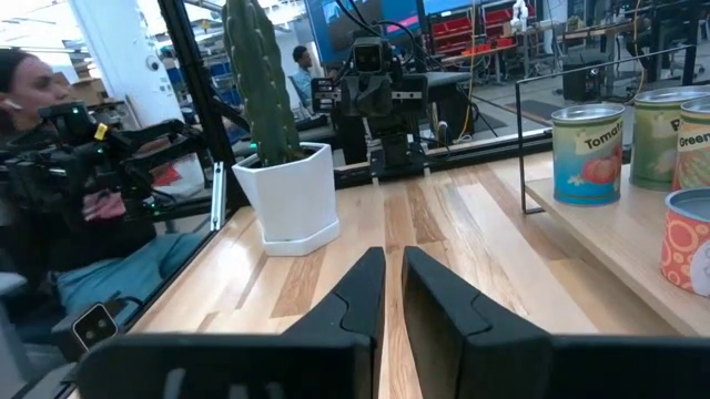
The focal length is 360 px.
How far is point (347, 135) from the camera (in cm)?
114.5
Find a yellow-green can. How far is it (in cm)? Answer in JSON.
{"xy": [693, 137], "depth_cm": 31.2}
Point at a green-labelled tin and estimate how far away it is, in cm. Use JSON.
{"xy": [657, 125], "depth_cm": 37.4}
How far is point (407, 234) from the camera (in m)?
0.523
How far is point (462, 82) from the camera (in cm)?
120.4
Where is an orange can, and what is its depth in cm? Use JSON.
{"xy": [686, 242], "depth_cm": 24.6}
